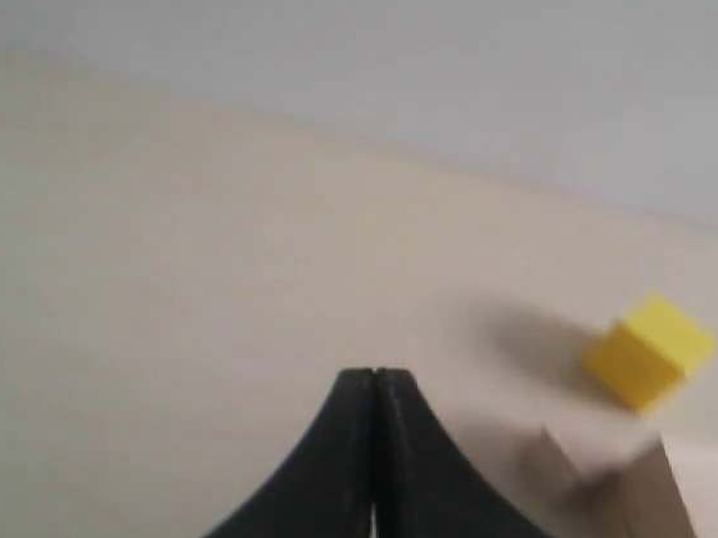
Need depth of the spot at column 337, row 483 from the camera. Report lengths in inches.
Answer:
3.1 in.
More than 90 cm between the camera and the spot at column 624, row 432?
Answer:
No.
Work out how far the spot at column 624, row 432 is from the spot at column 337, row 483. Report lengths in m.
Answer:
0.426 m.
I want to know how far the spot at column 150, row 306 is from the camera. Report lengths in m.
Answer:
0.423 m.
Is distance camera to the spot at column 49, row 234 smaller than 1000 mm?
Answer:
Yes.
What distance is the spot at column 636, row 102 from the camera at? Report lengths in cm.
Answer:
58.3 cm.
